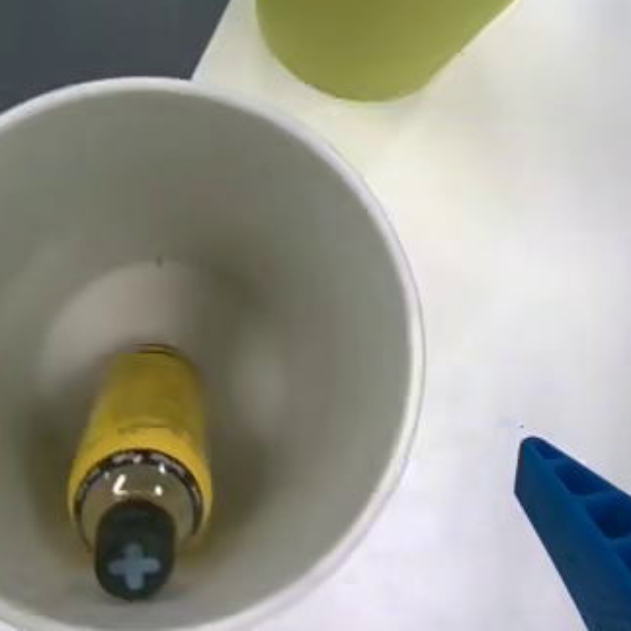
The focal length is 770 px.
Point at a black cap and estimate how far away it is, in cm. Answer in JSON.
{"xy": [133, 549], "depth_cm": 26.4}
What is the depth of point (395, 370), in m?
0.296
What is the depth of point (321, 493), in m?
0.326
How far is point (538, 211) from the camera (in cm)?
54.8
